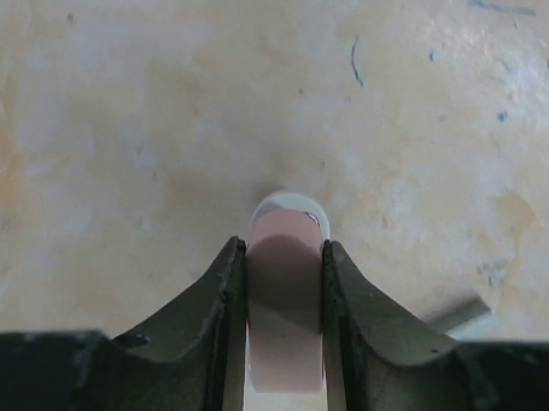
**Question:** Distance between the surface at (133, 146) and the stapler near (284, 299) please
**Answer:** 93 millimetres

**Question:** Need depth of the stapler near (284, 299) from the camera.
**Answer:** 131 millimetres

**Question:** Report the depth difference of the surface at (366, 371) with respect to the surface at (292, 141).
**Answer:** -119 millimetres

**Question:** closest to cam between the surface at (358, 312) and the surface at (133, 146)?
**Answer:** the surface at (358, 312)

